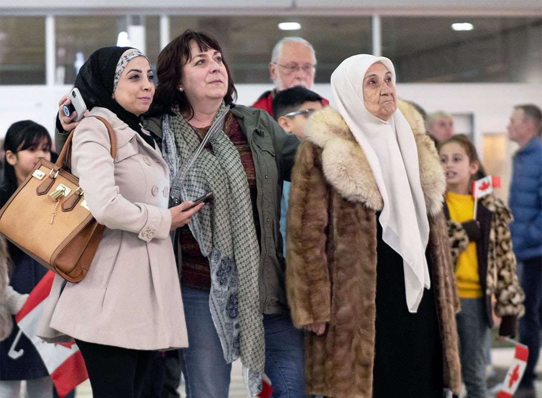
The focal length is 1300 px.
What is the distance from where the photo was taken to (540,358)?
1128 centimetres

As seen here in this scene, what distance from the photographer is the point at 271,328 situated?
5551 mm

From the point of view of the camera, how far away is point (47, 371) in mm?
6918

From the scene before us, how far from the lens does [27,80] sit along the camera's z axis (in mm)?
13031

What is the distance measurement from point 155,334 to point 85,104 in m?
0.90

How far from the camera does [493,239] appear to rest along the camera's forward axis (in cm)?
793

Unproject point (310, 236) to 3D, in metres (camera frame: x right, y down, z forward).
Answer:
(0.16, 0.15, 5.32)

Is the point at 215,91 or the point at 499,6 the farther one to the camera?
the point at 499,6

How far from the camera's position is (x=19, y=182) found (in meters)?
6.99

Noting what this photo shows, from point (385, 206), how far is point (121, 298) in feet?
4.42

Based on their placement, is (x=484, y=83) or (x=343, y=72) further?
(x=484, y=83)

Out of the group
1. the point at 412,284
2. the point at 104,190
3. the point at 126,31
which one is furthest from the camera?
the point at 126,31

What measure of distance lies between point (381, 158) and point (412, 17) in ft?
27.5

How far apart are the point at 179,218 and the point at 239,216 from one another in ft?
1.63

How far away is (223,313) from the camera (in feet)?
16.9

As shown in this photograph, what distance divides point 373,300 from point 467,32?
361 inches

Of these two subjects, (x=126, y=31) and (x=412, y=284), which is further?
(x=126, y=31)

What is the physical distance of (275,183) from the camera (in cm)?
545

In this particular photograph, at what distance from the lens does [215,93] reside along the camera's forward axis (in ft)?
17.8

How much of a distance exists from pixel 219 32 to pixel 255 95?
29.3 inches

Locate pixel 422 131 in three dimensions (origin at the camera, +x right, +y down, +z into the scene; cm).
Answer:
(69, -31, 596)

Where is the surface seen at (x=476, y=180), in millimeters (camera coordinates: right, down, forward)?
(1306, -120, 8305)

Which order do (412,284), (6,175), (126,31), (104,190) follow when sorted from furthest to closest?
(126,31) > (6,175) > (412,284) > (104,190)
